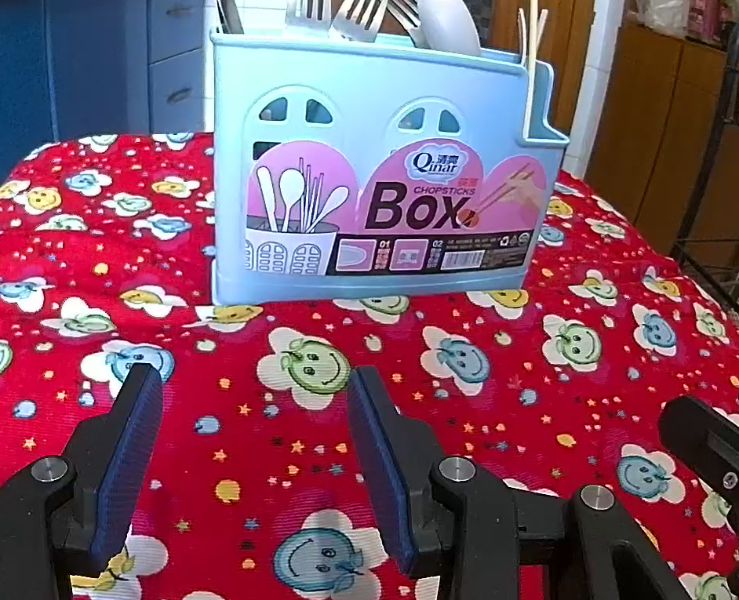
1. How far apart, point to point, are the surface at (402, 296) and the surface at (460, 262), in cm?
3.7 centimeters
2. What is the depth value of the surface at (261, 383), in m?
0.196 meters
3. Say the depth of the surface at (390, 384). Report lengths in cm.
20.9 centimeters
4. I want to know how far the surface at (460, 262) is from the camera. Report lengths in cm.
26.3 centimeters
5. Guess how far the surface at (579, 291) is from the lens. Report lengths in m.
0.284 meters
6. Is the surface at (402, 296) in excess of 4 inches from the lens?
Yes
